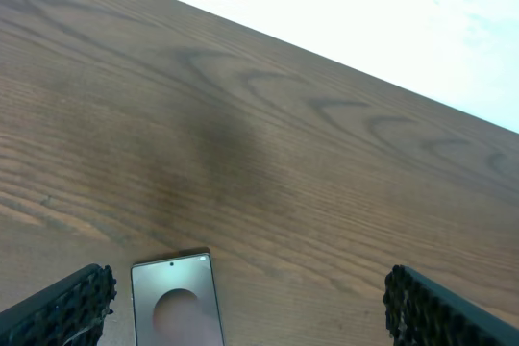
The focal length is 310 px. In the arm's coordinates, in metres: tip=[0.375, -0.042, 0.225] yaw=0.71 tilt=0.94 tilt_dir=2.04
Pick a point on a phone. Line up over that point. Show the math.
Phone: pixel (174, 289)
Going straight down, the gripper lands at: (172, 308)
Offset right in the picture ≈ 0.001 m
Offset up in the picture ≈ 0.016 m
Picture right, in the arm's axes = (cos(yaw), sin(yaw)) = (cos(0.71), sin(0.71)) = (0.758, 0.652)
Picture up, in the arm's axes = (-sin(yaw), cos(yaw)) = (-0.652, 0.758)
Move = offset right × picture right + offset up × picture up = 0.001 × (0.758, 0.652) + 0.016 × (-0.652, 0.758) = (-0.010, 0.013) m
New position = tip + move = (0.375, -0.042) + (-0.010, 0.013) = (0.365, -0.029) m
Length of the move = √((-0.010)² + 0.013²) = 0.016 m
Already lined up (within 0.02 m)? 0.016 < 0.02, so yes
